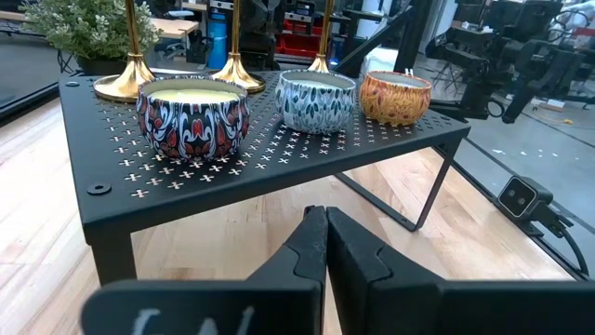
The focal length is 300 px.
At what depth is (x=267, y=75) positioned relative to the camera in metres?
0.359

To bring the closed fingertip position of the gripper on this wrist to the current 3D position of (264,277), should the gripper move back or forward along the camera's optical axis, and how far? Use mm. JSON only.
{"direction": "back", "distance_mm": 51}

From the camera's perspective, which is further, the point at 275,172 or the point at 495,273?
the point at 495,273

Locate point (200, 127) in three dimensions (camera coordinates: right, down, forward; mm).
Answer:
(-50, -21, 150)

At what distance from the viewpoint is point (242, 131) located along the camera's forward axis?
0.170 m

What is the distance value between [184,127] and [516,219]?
17.20 inches

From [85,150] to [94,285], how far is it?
0.141 metres

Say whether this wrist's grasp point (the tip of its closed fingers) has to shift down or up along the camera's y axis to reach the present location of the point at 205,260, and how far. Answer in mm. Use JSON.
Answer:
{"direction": "down", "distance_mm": 65}

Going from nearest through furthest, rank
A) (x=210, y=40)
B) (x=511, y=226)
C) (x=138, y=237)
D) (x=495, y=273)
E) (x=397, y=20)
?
(x=138, y=237) → (x=495, y=273) → (x=511, y=226) → (x=397, y=20) → (x=210, y=40)

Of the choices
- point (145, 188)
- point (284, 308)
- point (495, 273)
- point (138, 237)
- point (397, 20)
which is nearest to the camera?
point (284, 308)

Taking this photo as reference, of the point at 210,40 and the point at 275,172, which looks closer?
the point at 275,172

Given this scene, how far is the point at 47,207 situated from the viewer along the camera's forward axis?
0.313 meters

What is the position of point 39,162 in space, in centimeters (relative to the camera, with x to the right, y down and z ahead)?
(-33.0, -1.1, 37.7)

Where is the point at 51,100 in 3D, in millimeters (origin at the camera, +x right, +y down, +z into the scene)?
(-461, -130, 552)

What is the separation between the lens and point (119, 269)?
13.7 cm

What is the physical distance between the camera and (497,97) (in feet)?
2.743

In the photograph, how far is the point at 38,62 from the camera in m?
3.180

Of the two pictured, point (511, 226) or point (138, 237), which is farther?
point (511, 226)

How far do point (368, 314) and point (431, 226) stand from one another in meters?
0.351

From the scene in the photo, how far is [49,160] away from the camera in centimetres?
38.4

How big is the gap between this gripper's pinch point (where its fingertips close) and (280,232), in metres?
0.228

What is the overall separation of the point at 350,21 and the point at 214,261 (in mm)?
4846

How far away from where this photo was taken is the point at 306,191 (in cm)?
40.6

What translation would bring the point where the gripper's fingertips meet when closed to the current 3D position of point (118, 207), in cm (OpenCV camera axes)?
(-8.8, -0.3, 1.9)

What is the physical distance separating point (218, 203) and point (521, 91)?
0.795 metres

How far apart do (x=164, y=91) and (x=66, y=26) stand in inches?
18.68

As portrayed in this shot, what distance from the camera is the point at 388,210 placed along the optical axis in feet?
1.280
